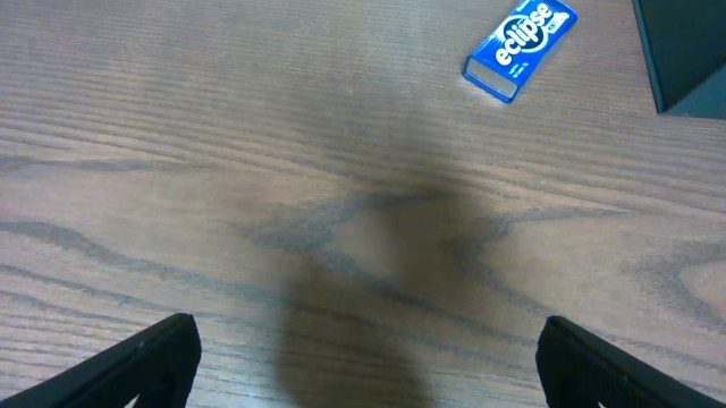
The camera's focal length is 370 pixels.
Is the spot at <20, 357> set back farther from the camera than the spot at <667, 133>? Answer: no
Give me the range from the camera to the spot at <498, 258>. Report lengths in centimetres. Answer: 20.4 cm
How far back from the lens is the spot at <318, 32>? Report lengths in centimetres. Answer: 26.4 cm
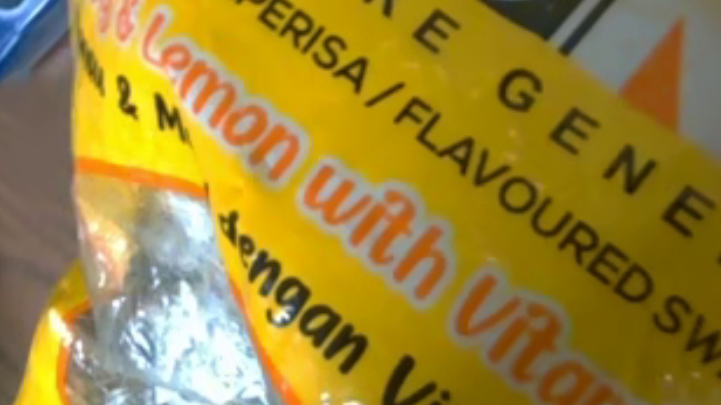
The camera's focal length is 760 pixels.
Is the spot at <3, 342> set back farther from the camera than the spot at <69, 158>? Answer: yes
Give me the range from the camera to the spot at <26, 293>. Report lengths in centimetres. Answer: 28.6 cm
How far back from the lens is the spot at <26, 324>? Report lengths in centimetres. Answer: 29.2 cm
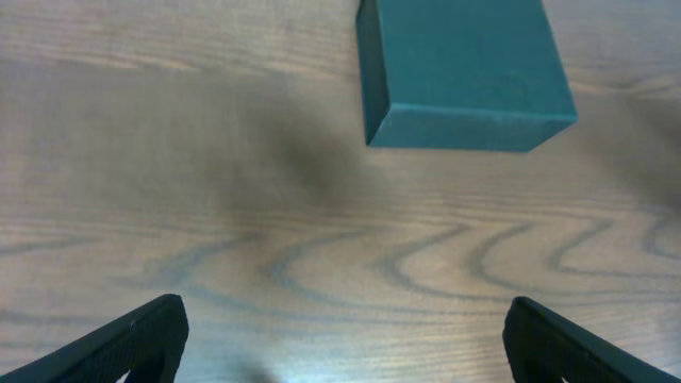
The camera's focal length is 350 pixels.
Is the spot at <468, 160> set back farther from the camera than the spot at <244, 275>? Answer: yes
Give me the range from the camera to the spot at <197, 212>. Report lengths in centimetres. Answer: 32.4 cm
How far back from the lens is the spot at <61, 283>? Report lengths in centimetres. Answer: 28.5 cm
